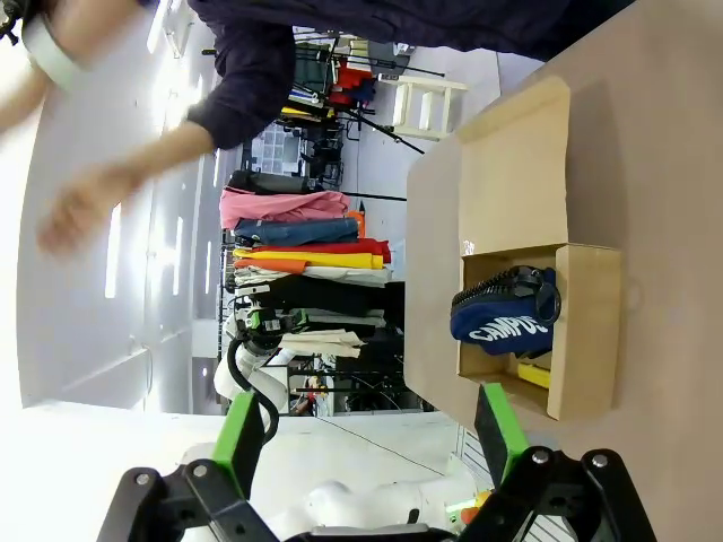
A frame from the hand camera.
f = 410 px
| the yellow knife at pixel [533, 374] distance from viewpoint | 0.54 m |
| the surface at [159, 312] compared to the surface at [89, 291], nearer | the surface at [89, 291] |
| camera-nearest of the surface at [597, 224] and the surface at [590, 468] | the surface at [590, 468] |
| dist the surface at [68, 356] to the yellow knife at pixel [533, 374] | 2.74 m |
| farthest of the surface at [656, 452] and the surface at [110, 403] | the surface at [110, 403] |
